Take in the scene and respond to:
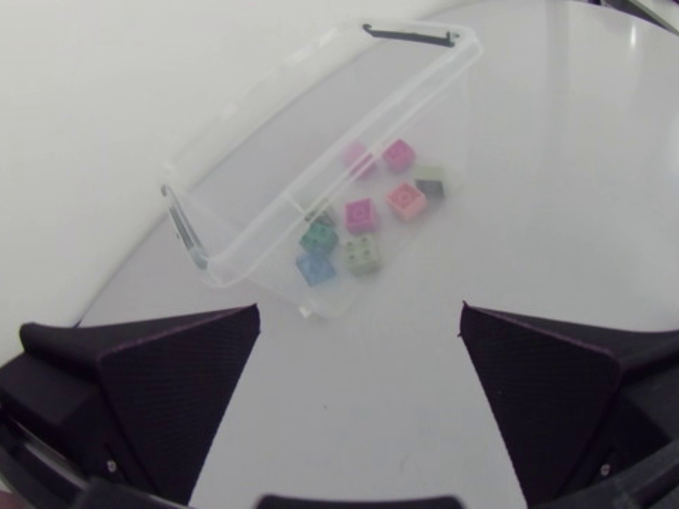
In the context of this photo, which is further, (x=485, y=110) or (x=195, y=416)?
(x=485, y=110)

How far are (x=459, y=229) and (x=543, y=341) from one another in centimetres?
27.7

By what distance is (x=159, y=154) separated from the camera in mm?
493

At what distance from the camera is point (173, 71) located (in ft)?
1.378

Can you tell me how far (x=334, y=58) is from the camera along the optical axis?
1.045ft

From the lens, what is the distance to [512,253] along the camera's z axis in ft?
0.932

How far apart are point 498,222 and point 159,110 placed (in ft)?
1.775

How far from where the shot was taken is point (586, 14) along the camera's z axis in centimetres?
42.5

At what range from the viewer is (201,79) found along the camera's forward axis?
1.507 ft

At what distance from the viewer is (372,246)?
11.48 inches

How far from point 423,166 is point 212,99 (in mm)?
426

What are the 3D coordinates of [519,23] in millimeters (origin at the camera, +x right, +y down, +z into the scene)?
(388, -498, 479)

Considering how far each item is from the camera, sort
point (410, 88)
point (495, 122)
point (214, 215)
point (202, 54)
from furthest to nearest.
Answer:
1. point (202, 54)
2. point (495, 122)
3. point (214, 215)
4. point (410, 88)

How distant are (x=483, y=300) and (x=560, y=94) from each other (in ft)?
1.147

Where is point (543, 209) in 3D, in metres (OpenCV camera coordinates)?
(0.217, -0.044, 0.290)

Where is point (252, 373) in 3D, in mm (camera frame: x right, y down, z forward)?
(-97, 133, 331)

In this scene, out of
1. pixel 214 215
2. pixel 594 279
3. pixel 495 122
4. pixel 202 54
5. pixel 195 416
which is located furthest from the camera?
pixel 202 54

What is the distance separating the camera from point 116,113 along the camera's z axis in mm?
400

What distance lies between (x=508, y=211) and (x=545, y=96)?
227 mm

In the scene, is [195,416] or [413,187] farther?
[413,187]

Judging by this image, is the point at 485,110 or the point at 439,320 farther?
the point at 485,110

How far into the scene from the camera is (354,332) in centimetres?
31.2

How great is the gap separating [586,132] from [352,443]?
0.457m
